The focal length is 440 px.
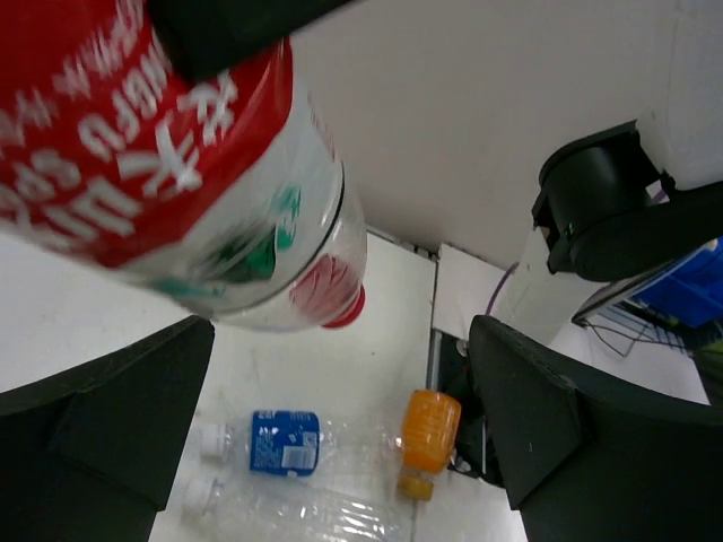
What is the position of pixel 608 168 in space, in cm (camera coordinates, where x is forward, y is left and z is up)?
(30.1, -16.8, 7.5)

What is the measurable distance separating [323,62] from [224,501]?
0.558m

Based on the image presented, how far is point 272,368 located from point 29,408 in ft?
1.568

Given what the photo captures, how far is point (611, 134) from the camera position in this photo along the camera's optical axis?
0.309 m

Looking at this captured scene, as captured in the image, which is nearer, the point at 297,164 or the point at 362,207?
the point at 297,164

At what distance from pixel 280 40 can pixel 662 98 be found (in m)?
0.248

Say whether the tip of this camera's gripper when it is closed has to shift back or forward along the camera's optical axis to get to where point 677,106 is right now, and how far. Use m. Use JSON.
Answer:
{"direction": "forward", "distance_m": 0.083}

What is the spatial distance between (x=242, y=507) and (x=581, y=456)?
44.0 centimetres

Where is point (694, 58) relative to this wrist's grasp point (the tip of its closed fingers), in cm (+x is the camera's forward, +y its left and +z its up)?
(6.2, -16.5, 12.2)

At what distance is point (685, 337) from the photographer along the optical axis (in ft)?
3.212

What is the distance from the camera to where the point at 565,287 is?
1.158 ft

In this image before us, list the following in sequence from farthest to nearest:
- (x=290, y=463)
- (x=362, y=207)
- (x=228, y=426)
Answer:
(x=362, y=207), (x=228, y=426), (x=290, y=463)

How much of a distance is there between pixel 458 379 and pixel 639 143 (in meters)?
0.377

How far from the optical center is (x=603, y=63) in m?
0.556

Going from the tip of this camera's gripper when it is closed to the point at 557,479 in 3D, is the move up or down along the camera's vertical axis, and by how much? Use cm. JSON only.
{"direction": "down", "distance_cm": 2.5}

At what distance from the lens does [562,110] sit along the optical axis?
1.988 feet

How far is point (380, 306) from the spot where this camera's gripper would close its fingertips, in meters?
0.514

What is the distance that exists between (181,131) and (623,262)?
0.313 m

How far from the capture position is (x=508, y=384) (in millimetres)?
115

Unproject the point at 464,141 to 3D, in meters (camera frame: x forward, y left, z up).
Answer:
(0.661, -0.151, 0.204)

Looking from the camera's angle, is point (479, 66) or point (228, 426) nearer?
point (228, 426)

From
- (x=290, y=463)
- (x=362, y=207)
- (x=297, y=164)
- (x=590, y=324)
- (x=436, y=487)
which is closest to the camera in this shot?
(x=297, y=164)

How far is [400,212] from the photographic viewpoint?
0.778 m

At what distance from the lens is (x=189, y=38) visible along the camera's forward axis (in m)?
0.061

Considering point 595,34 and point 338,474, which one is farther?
point 595,34

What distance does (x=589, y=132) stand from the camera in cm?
62.3

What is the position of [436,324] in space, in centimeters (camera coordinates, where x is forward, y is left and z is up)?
(68.8, -11.2, -7.4)
